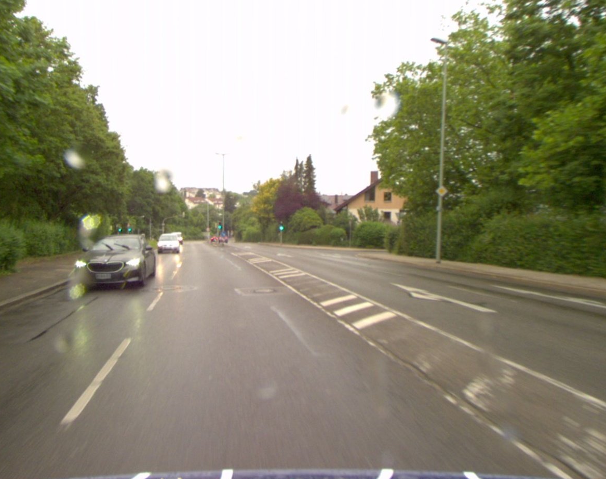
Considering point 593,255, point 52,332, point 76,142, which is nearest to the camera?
point 52,332

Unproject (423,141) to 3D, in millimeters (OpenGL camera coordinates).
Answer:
(6461, 5535, -27955)

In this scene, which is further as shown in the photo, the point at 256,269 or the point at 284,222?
the point at 284,222

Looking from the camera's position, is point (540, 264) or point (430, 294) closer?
point (430, 294)

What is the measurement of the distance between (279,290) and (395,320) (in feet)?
15.3

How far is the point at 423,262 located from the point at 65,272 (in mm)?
17680

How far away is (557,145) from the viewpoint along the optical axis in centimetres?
1541

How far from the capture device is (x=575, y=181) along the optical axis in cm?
1711

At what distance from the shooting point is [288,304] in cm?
1055

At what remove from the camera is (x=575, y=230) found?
676 inches

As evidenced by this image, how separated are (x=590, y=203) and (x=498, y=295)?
9425 mm

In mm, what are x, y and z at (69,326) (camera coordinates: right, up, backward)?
(-4248, -1570, -7991)

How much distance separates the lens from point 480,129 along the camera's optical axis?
84.6 ft

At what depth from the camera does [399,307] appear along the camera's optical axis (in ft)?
34.5

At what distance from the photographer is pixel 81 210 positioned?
1690 inches

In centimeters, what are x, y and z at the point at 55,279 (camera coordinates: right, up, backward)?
(-842, -136, -1488)

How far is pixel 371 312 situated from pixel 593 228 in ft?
33.9

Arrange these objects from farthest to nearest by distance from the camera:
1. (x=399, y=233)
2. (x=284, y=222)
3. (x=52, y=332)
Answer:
(x=284, y=222), (x=399, y=233), (x=52, y=332)

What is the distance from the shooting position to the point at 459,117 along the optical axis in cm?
2432

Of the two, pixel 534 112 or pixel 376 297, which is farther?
pixel 534 112

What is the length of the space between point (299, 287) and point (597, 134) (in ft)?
35.1

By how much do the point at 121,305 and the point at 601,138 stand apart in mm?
15702

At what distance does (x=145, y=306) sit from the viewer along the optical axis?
1012 centimetres
